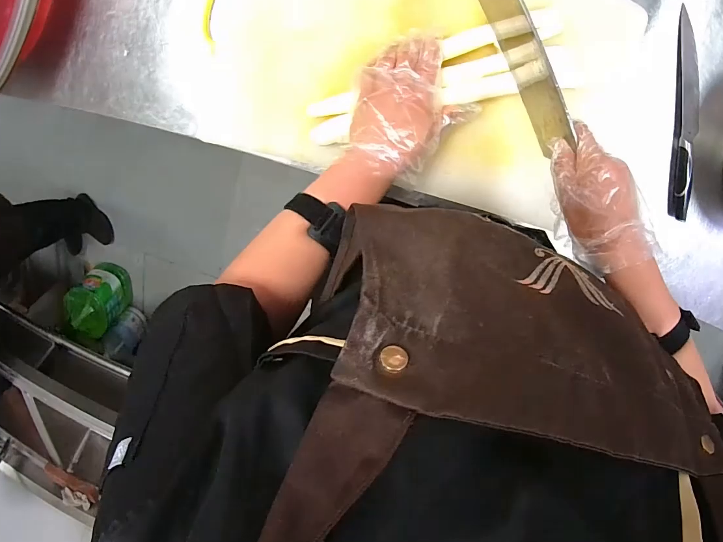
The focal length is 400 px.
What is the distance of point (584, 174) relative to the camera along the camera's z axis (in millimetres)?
269

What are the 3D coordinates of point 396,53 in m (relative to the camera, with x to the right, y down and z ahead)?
(0.027, -0.212, 0.348)

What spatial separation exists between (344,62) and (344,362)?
0.346 meters

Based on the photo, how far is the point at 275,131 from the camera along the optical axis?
430 mm

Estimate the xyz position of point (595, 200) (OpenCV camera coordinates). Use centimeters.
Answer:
(17.5, -5.5, 26.2)

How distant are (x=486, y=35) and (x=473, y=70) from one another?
0.042 m

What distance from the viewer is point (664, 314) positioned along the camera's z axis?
0.253 meters

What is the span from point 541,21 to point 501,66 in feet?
0.249

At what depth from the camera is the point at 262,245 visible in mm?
323

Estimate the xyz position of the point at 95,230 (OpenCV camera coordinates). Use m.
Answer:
(-1.087, -0.163, 1.346)

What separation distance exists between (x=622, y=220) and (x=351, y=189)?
227 mm

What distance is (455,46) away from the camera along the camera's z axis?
35.8 cm

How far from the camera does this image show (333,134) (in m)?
0.399

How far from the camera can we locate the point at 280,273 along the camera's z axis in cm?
31.3

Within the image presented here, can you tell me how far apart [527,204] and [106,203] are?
1.476m

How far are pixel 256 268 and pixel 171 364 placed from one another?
0.396 feet

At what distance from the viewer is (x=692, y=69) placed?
0.343 metres

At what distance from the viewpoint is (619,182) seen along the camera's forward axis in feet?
0.844
